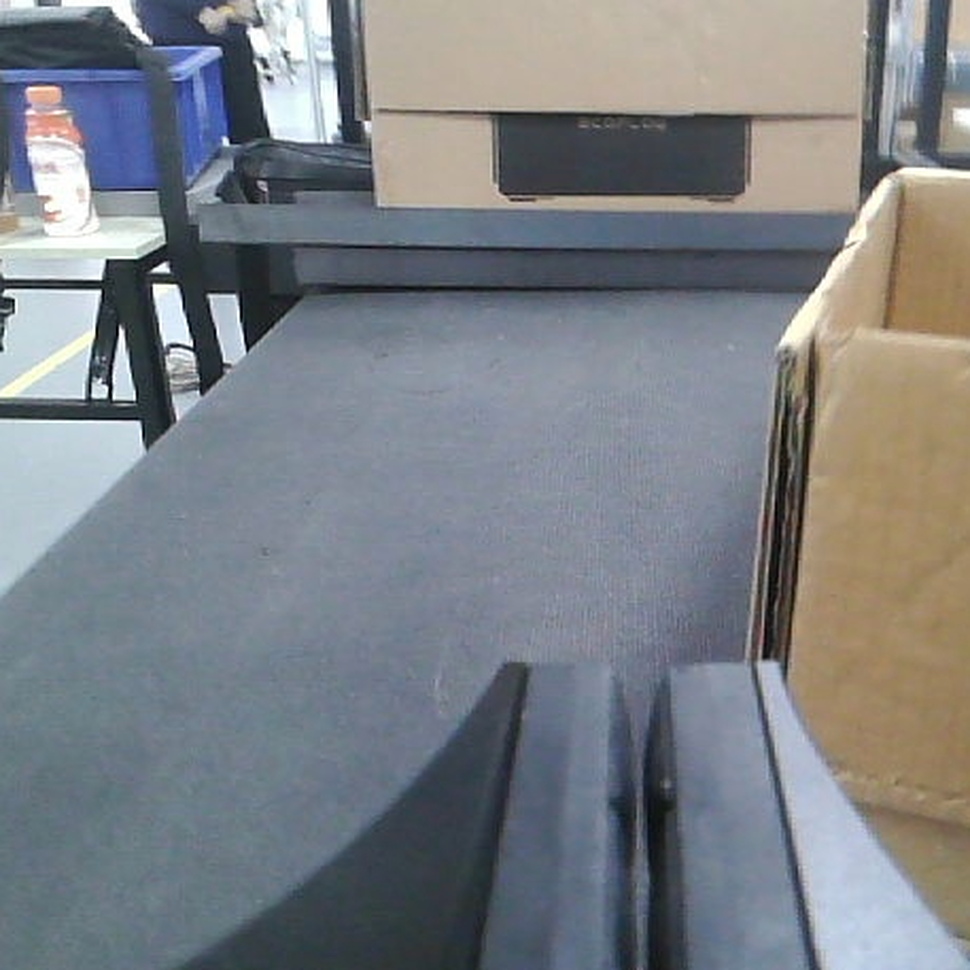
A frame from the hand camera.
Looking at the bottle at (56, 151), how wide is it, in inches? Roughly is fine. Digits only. 3
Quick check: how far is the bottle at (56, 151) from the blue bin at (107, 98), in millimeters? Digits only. 140
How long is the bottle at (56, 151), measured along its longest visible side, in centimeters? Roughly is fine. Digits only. 21
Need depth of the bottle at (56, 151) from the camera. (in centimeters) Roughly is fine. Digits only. 150
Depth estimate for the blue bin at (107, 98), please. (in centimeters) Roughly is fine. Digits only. 159
